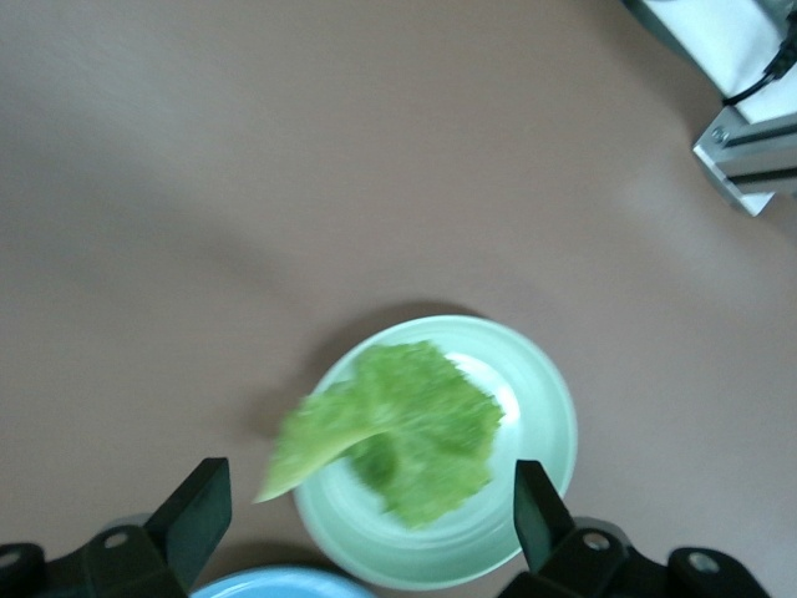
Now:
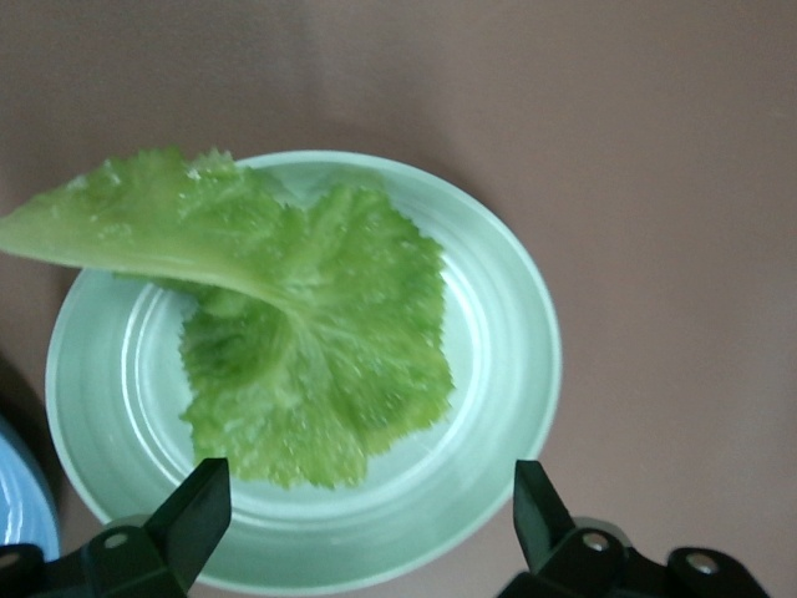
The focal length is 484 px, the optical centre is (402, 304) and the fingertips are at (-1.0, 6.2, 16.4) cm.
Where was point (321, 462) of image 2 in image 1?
[462, 483]
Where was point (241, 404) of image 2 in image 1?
[400, 486]
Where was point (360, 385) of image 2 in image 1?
[448, 432]
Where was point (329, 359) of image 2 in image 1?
[422, 434]
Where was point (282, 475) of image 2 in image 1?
[450, 504]
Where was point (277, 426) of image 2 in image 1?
[425, 483]
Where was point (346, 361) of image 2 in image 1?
[430, 428]
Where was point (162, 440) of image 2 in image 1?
[382, 531]
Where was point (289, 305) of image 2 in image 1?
[383, 428]
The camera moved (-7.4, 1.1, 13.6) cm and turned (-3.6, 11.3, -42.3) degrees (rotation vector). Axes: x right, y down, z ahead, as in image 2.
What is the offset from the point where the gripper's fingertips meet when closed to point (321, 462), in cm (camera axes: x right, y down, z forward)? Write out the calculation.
In image 1: (462, 483)
Lens distortion: small
With the camera's turn undone = (462, 483) rotated by (3.6, -11.3, 42.3) degrees = (249, 415)
Shift in x = 249 - 321 = -72 px
Pixels from centre = 249 - 402 = -153 px
Depth = (focal length * move right - pixels from centre * move ahead) / shift = (484 * (-7.4) - (-153) * 13.6) / (-72) = (-3581.6 - (-2080.8)) / (-72) = -1500.8 / (-72) = 20.8 cm
Right of the camera = (x - centre x) * depth / focal length = (321 - 402) * 20.8 / 484 = -3.5 cm
Down from the camera = (y - centre y) * depth / focal length = (462 - 304) * 20.8 / 484 = 6.8 cm
Offset = (right, down, depth) - fingertips = (-3.5, 6.8, 20.8) - (-1.0, 6.2, 16.4) = (-2.5, 0.6, 4.4) cm
Between the fingers? no
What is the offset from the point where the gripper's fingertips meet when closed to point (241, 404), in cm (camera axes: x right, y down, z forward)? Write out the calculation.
In image 1: (400, 486)
Lens distortion: small
With the camera's turn undone = (400, 486) rotated by (3.6, -11.3, 42.3) degrees = (197, 378)
Shift in x = 197 - 241 = -44 px
Pixels from centre = 197 - 402 = -205 px
Depth = (focal length * move right - pixels from centre * move ahead) / shift = (484 * (-7.4) - (-205) * 13.6) / (-44) = (-3581.6 - (-2788)) / (-44) = -793.6 / (-44) = 18.0 cm
Right of the camera = (x - centre x) * depth / focal length = (241 - 402) * 18.0 / 484 = -6.0 cm
Down from the camera = (y - centre y) * depth / focal length = (404 - 304) * 18.0 / 484 = 3.7 cm
Offset = (right, down, depth) - fingertips = (-6.0, 3.7, 18.0) - (-1.0, 6.2, 16.4) = (-5.0, -2.5, 1.6) cm
Between the fingers? no
